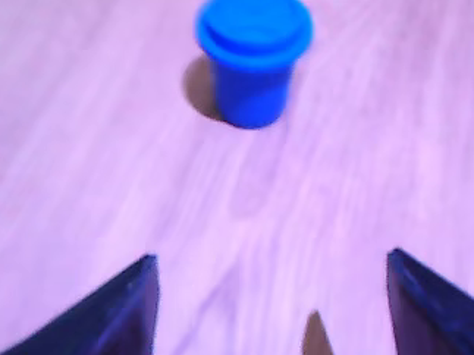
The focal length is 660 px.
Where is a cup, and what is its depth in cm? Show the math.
Location: (254, 25)
Opposite edges: (197, 33), (293, 70)
Apparent span = sqrt((293 - 197)^2 + (70 - 33)^2) = 103 px
Actual span: about 3.2 cm
Depth = focal length * actual span / apparent span = 660 * 3.2 / 103 = 20.5 cm
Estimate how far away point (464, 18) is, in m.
0.267
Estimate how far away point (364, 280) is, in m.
0.190
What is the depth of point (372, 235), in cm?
20.0
